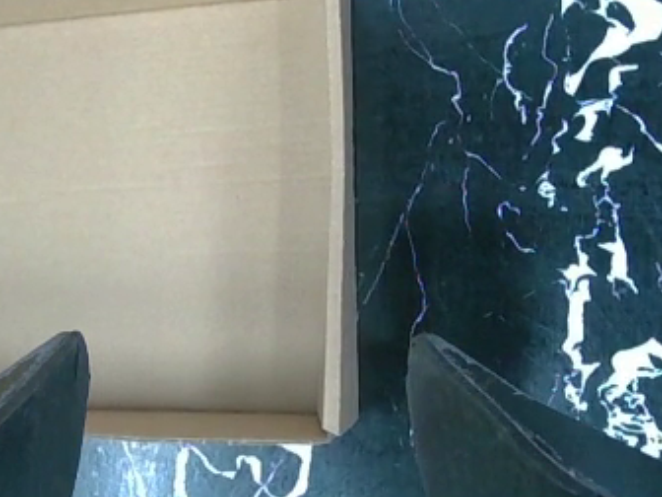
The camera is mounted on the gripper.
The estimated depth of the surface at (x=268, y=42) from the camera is 0.33 m.
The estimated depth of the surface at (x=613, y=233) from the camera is 0.31 m.
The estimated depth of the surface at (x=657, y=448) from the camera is 0.30 m.
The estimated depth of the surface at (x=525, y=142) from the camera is 0.32 m.
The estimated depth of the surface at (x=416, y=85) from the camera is 0.33 m.
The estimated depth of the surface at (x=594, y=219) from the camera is 0.31 m.
